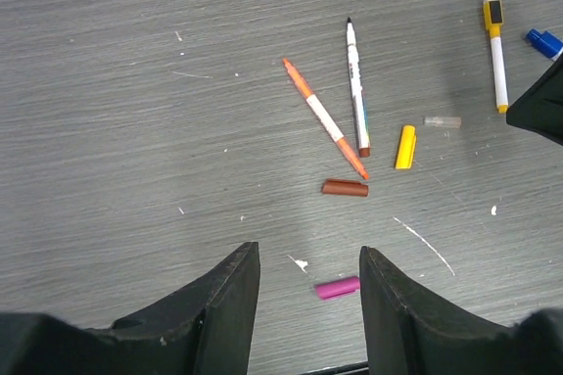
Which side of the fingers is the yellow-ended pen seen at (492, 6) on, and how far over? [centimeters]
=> 17.2 right
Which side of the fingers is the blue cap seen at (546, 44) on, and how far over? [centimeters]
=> 22.3 right
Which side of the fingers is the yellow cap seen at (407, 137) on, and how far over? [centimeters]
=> 8.8 right
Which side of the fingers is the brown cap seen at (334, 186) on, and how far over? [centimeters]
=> 2.0 right
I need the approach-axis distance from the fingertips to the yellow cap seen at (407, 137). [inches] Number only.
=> 7.6
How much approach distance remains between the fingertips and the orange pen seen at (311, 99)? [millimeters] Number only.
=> 222
